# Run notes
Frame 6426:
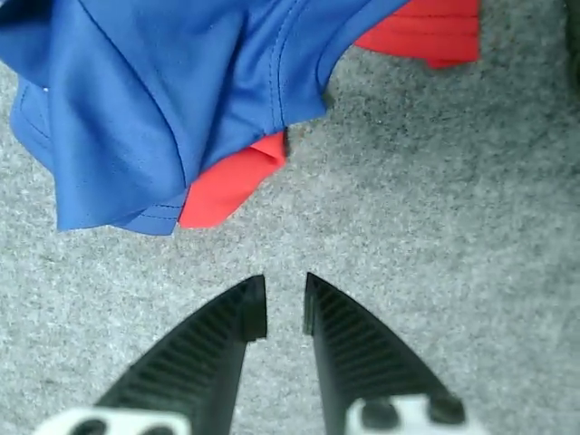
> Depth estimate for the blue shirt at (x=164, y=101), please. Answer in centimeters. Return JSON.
{"estimate_cm": 14.7}
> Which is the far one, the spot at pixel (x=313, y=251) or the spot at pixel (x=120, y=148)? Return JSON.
{"estimate": "spot at pixel (x=313, y=251)"}
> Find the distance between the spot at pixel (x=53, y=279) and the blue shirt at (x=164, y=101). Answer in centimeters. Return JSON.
{"estimate_cm": 14.4}
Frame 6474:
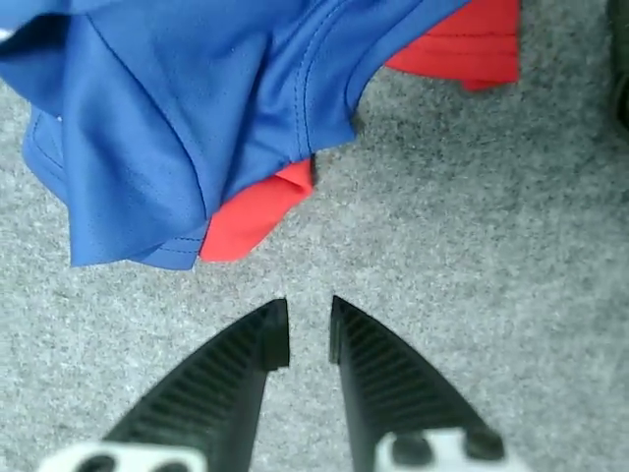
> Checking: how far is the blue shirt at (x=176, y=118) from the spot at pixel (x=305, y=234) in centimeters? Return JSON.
{"estimate_cm": 7.9}
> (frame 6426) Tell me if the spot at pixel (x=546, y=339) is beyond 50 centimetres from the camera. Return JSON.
{"estimate": false}
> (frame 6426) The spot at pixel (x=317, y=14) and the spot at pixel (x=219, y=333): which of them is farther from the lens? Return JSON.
{"estimate": "spot at pixel (x=317, y=14)"}
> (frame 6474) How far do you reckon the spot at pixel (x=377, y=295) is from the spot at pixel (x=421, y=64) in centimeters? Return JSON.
{"estimate_cm": 10.0}
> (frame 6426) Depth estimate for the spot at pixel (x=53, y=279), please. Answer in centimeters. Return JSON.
{"estimate_cm": 23.2}
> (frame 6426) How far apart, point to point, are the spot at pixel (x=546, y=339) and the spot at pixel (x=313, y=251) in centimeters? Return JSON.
{"estimate_cm": 12.0}
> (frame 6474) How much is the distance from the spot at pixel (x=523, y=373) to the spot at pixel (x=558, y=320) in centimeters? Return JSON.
{"estimate_cm": 2.9}
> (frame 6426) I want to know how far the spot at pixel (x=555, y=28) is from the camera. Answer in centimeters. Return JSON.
{"estimate_cm": 16.5}
